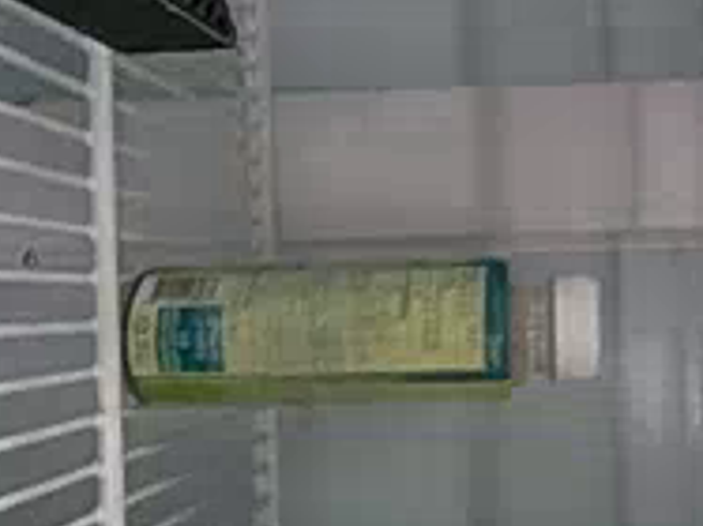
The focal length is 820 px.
The distance separating the spot at <415, 107> and the green bottle located at <332, 332> is roughly 0.20 m.
From the viewpoint of this photo, the spot at <453, 460> is 0.48 m away.
The depth at the green bottle located at <332, 332> is 0.31 m.
Looking through the camera, the spot at <415, 107> is about 0.47 m away.
